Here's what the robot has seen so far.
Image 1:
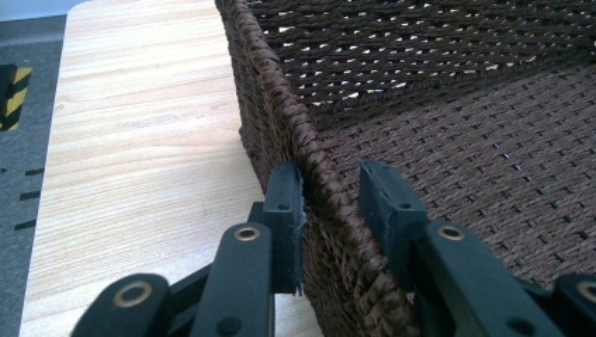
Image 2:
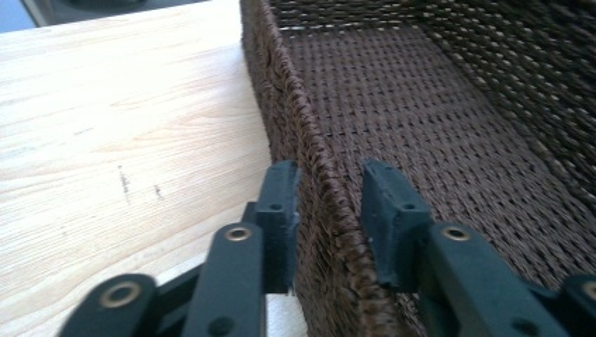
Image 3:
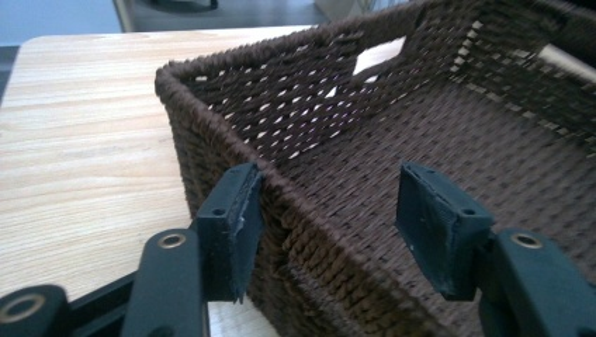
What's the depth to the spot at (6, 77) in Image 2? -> 0.301 meters
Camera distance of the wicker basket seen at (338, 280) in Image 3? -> 0.087 meters
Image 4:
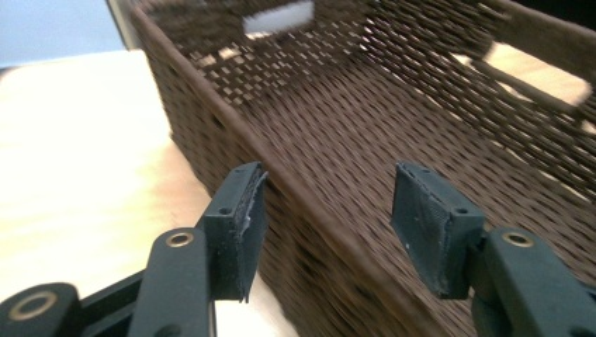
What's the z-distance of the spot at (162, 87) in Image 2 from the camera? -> 0.312 meters
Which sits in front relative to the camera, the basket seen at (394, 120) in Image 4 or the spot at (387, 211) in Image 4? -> the spot at (387, 211) in Image 4
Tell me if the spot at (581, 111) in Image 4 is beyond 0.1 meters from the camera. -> yes
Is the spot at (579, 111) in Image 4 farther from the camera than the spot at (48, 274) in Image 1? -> yes
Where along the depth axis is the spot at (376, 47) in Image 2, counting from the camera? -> 0.357 meters
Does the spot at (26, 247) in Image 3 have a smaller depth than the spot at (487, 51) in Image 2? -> yes
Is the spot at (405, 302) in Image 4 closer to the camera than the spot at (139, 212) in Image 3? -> yes
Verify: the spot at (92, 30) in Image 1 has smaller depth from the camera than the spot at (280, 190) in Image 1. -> no
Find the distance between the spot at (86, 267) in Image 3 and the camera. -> 0.193 meters
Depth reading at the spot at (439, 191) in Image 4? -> 0.083 meters
